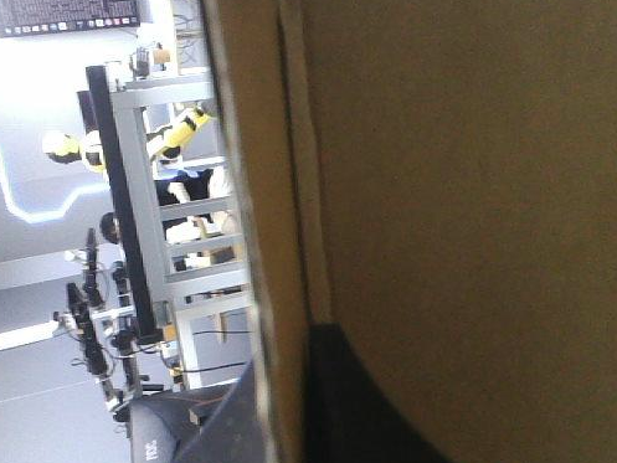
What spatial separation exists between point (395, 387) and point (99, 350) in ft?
6.123

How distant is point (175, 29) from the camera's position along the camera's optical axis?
3.540 metres

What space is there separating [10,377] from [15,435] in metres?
0.566

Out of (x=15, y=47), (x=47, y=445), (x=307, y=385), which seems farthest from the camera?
(x=15, y=47)

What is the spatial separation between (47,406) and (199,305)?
7.574 feet

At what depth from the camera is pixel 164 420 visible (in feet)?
5.010

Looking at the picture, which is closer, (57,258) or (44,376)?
(44,376)

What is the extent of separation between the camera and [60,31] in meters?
4.499

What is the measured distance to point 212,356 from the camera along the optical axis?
7.740 feet

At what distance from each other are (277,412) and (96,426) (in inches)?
152.59

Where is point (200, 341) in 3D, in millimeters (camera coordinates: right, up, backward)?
(-418, -428, -2386)

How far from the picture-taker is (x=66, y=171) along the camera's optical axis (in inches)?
191.90

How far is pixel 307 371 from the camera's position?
10.8cm

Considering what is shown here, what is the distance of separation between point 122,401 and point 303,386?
1.985 metres

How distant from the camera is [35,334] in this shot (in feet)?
7.055

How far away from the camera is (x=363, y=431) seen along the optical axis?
3.18 inches

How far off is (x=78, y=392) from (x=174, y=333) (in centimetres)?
230.6

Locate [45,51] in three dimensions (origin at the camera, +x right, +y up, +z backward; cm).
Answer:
(-196.2, 134.5, -453.5)

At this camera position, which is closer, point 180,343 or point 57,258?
point 180,343

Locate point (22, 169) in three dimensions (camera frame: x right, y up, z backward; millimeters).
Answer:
(-2241, 489, -4797)

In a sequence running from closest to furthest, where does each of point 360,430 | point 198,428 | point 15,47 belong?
point 360,430 < point 198,428 < point 15,47

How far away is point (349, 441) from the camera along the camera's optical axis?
79 mm

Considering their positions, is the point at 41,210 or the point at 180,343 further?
the point at 41,210
